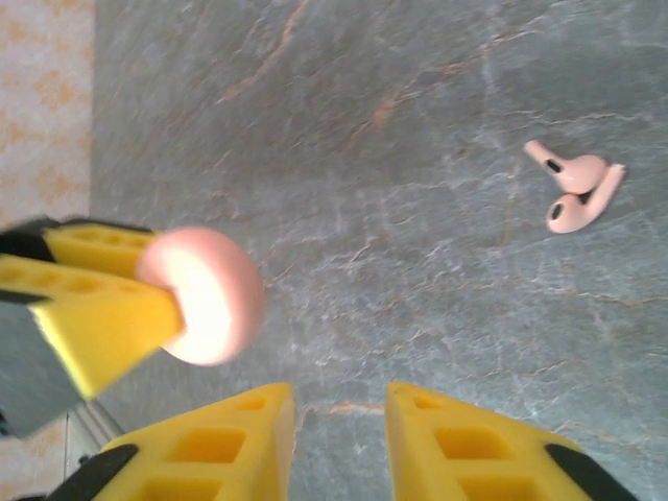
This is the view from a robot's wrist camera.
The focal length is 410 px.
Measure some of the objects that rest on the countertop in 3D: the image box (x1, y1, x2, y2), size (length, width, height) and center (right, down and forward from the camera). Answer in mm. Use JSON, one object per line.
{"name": "white wireless earbud", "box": [547, 164, 625, 234], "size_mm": [32, 12, 16], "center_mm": [97, -19, 153]}

